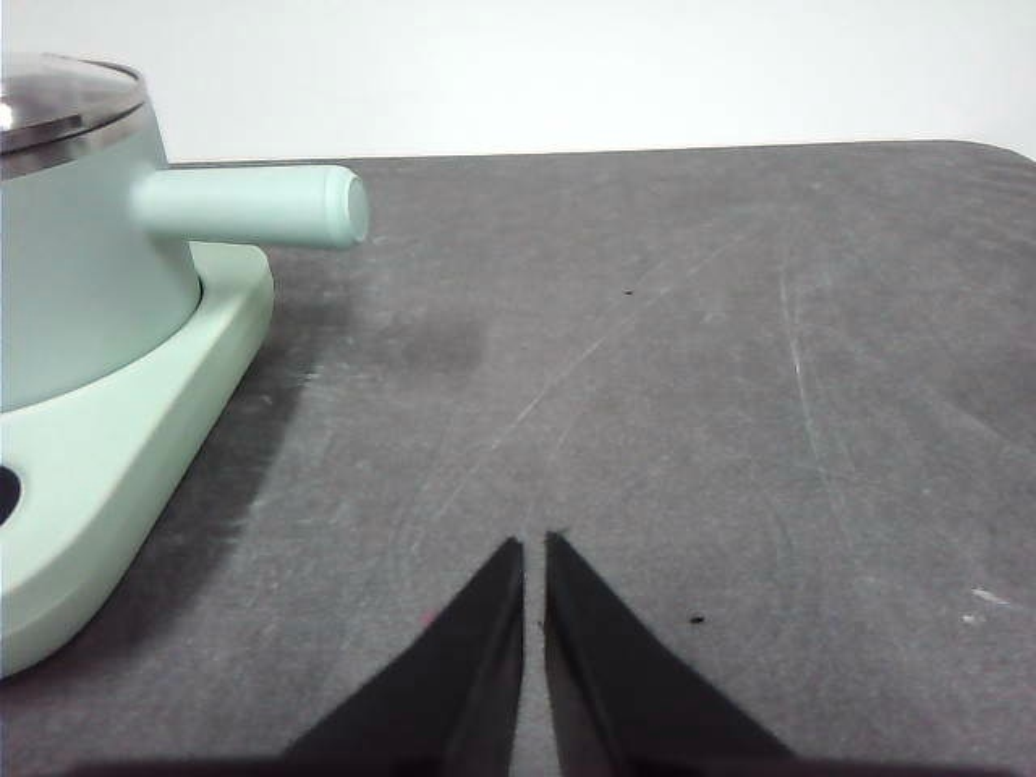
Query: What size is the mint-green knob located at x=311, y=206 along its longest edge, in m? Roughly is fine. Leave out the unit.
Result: 0.08
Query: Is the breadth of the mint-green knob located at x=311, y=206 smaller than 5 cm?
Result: Yes.
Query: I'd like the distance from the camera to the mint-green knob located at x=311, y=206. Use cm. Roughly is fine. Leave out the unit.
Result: 26
